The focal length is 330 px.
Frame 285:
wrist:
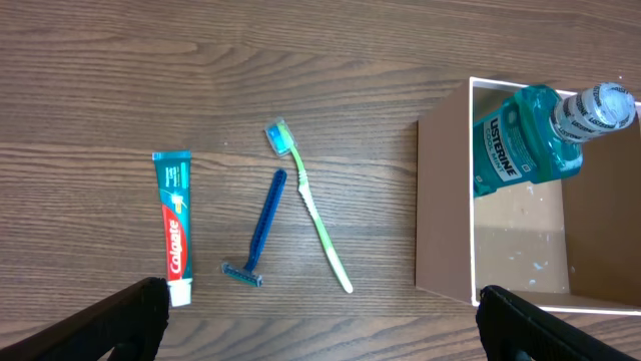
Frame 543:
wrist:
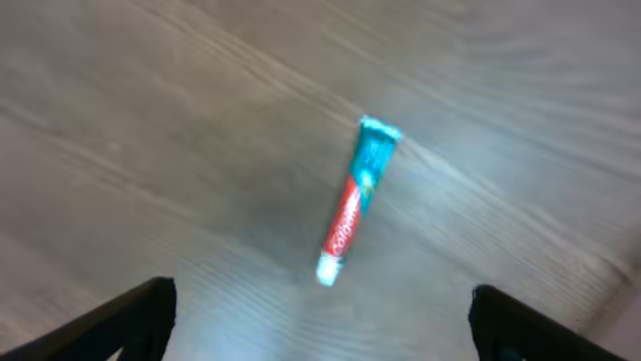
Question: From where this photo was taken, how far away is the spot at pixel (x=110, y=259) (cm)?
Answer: approximately 31.3 cm

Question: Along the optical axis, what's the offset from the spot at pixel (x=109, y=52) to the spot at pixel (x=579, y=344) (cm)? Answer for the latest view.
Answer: approximately -24.2 cm

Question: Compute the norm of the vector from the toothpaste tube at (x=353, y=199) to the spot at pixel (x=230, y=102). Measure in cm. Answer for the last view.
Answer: approximately 14.2 cm

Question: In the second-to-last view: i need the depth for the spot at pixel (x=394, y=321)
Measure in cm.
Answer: approximately 32.8 cm

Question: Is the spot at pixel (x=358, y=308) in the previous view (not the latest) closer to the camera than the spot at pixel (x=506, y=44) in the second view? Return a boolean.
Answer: false

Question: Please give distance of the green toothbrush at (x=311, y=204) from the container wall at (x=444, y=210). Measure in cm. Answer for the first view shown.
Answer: approximately 12.6 cm

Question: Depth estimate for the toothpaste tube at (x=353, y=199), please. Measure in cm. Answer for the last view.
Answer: approximately 27.9 cm

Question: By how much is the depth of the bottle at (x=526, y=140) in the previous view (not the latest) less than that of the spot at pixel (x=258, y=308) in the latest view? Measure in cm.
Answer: 5.7 cm

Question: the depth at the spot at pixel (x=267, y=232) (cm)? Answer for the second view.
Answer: approximately 30.1 cm

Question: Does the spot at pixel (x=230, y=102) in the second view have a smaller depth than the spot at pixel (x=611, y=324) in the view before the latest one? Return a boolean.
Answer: true

